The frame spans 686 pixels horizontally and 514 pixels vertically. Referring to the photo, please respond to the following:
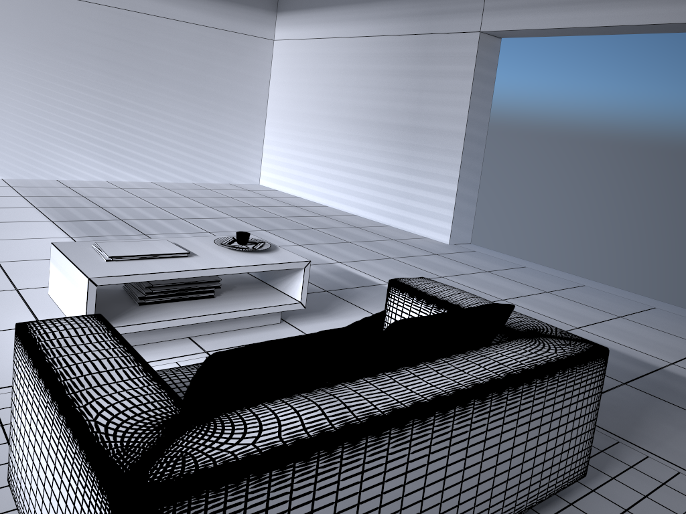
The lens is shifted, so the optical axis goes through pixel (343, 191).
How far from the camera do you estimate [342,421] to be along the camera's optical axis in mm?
1300

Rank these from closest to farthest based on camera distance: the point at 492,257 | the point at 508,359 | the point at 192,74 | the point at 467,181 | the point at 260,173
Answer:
1. the point at 508,359
2. the point at 492,257
3. the point at 467,181
4. the point at 192,74
5. the point at 260,173

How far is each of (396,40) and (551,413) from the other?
566 centimetres

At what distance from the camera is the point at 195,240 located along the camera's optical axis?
3.47 meters

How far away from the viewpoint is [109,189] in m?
7.13

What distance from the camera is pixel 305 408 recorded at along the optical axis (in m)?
1.33

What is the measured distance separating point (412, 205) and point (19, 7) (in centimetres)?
506

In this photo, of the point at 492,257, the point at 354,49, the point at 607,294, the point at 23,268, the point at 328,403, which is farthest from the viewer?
the point at 354,49

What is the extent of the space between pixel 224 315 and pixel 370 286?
1558mm

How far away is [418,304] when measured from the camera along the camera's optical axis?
2.39 m

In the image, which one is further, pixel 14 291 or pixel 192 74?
pixel 192 74

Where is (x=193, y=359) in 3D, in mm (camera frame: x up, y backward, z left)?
(-790, -2778, 705)

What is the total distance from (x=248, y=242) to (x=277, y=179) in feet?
17.6

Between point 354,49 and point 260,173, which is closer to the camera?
point 354,49

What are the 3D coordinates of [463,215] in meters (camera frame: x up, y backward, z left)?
(-0.26, -6.34, -1.30)

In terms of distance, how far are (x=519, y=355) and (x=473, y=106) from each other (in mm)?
4606

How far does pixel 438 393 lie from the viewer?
1499mm

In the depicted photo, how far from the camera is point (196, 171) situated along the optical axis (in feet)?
28.0

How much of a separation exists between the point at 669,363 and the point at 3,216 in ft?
17.1

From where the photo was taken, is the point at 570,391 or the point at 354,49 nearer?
the point at 570,391

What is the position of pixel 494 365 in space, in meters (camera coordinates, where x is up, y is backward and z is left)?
(-0.51, -1.72, -0.44)

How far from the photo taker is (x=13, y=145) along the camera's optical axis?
701cm

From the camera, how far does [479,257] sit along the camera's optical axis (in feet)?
19.1
